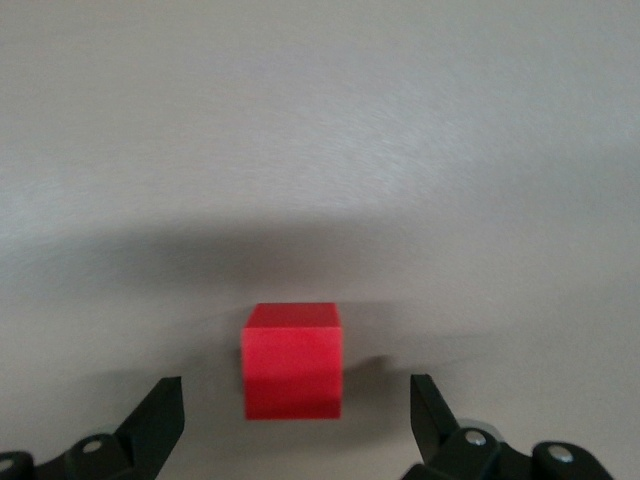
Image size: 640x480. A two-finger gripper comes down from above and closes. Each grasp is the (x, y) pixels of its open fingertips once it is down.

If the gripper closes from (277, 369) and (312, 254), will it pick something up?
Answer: No

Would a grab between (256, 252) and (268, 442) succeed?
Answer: Yes

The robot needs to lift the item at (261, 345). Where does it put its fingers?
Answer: [[227, 350], [364, 348]]

